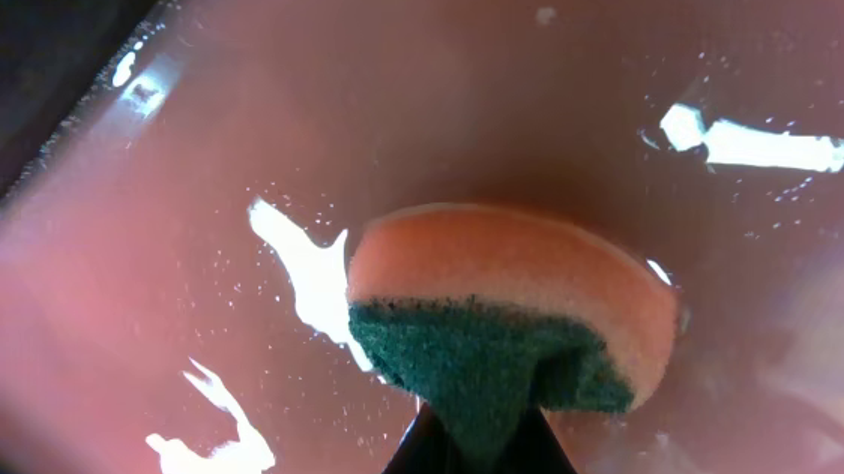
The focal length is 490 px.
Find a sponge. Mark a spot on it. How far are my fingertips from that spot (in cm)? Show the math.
Where the fingertips would meet: pixel (474, 400), depth ≈ 9.5 cm
Sponge: pixel (512, 317), depth ≈ 7.2 cm
Forward = object depth - fingertip depth = 7.2 - 9.5 = -2.3 cm
Right of the fingertips ≈ 0.6 cm
Down from the fingertips ≈ -2.0 cm
Straight-line distance = √(forward² + right² + down²) = √((-2.3)² + 0.6² + (-2.0)²) = 3.1 cm
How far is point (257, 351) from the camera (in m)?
0.098
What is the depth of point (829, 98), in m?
0.068
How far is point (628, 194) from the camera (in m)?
0.074
